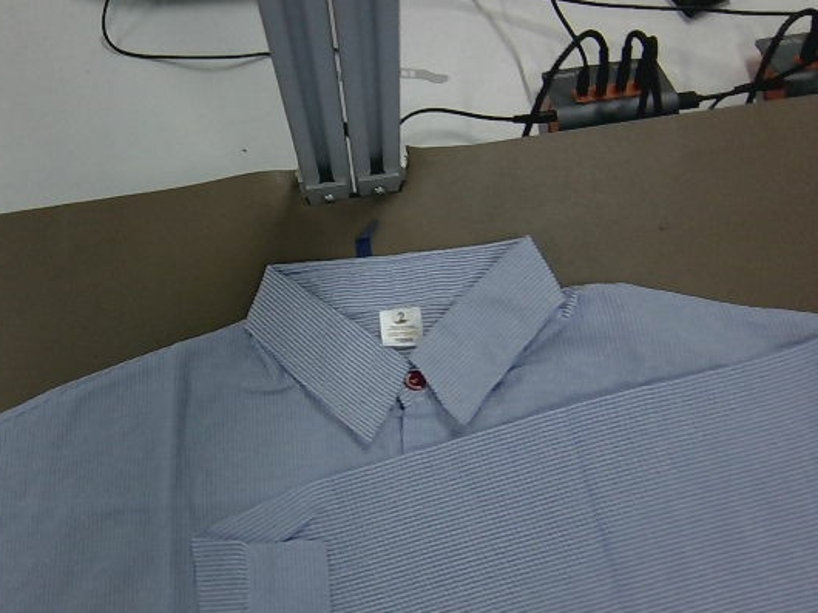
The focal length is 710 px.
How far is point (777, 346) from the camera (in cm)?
40.9
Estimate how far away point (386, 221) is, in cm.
46.2
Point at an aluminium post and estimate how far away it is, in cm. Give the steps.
Pixel: (332, 62)
Edge pixels: (274, 63), (399, 55)
Size in the image = √((399 - 274)² + (63 - 55)²) = 125 px
Real size ≈ 6.0 cm
Distance from the camera = focal length · real size / size in the image = 710 · 6.0 / 125 = 34.1 cm
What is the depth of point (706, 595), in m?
0.367
